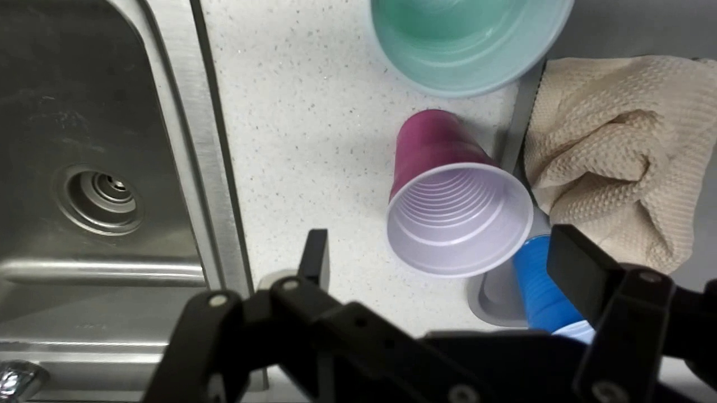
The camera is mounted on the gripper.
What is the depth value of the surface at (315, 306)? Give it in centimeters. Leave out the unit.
10.6
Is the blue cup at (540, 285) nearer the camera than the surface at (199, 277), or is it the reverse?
blue cup at (540, 285)
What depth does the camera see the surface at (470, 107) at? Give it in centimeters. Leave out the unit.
33.5
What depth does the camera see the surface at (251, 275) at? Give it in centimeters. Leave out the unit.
44.8
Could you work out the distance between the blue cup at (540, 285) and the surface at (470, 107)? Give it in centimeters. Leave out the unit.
16.9
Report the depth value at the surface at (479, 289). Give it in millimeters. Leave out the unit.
454
